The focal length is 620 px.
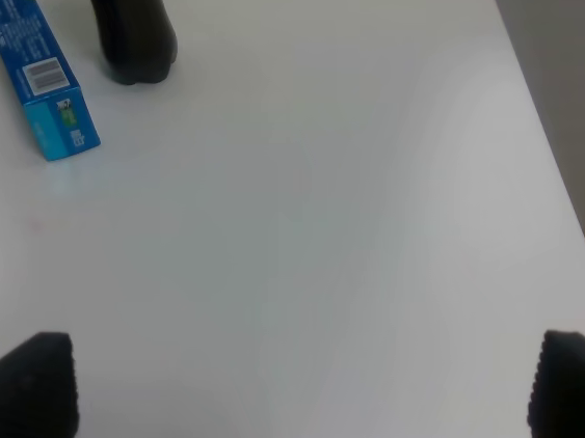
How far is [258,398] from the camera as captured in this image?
1.172 feet

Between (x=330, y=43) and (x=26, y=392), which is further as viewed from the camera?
(x=330, y=43)

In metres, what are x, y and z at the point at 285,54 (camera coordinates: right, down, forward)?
(-0.006, -0.144, 0.550)

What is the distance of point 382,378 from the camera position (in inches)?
14.38

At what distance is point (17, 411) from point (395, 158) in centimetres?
40.8

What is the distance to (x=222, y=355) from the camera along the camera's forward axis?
374 mm

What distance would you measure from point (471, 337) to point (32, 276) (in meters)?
0.280

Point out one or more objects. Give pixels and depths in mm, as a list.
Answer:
- blue-green box (33,67): 448 mm

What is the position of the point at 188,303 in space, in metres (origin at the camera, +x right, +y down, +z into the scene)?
(-0.066, 0.054, 0.396)

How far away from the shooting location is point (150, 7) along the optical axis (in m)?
0.471

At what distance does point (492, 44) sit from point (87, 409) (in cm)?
44.3

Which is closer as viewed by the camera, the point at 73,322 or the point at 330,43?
the point at 73,322

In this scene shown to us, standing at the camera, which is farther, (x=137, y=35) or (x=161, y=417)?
(x=137, y=35)

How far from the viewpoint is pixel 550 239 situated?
16.86 inches

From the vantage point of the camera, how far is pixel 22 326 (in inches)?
15.17

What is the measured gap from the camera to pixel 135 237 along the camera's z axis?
42.8 cm

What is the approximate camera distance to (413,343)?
38.0cm

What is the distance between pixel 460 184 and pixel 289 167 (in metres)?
0.126
